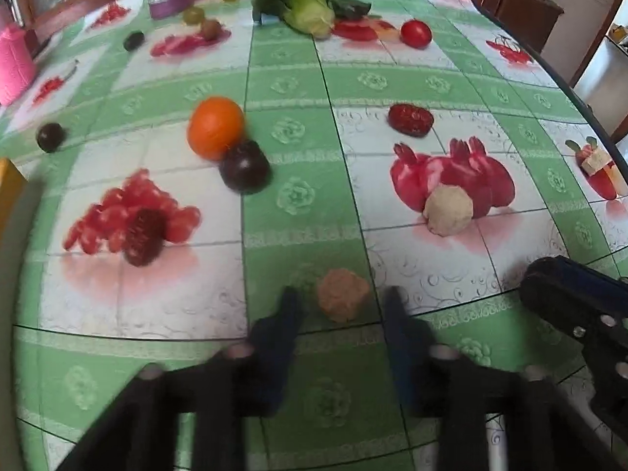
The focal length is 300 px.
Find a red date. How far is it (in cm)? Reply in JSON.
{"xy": [411, 119], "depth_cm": 17.5}
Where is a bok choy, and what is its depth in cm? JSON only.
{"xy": [304, 1], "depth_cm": 22.4}
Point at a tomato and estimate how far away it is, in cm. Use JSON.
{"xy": [417, 33], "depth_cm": 24.3}
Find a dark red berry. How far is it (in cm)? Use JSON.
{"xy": [144, 236], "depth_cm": 12.2}
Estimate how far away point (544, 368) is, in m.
0.116
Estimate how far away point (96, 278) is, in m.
0.116
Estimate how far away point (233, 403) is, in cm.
5.7
